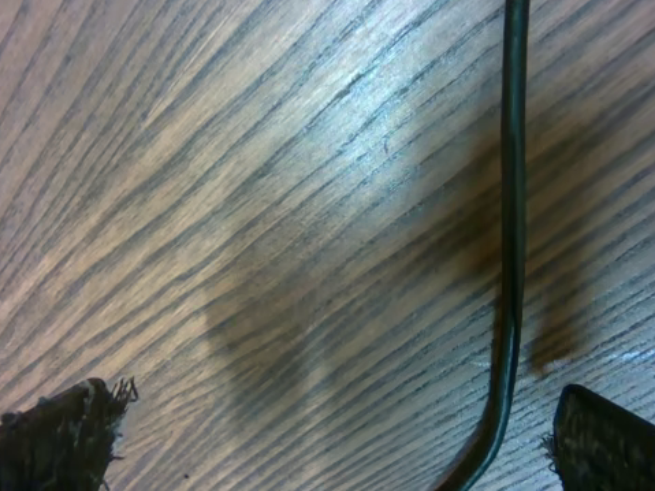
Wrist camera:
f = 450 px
How far from the camera would you say pixel <520, 335> is? A rough figure will do. Write numbers in words. Four inches
Which of these two is further from the camera: pixel <555, 435>, pixel <315, 393>? Pixel <315, 393>
pixel <264, 218> vs pixel <654, 442>, which is further away Pixel <264, 218>
I'm trying to tell which is farther from the camera, pixel <421, 256> or pixel <97, 465>. Pixel <421, 256>
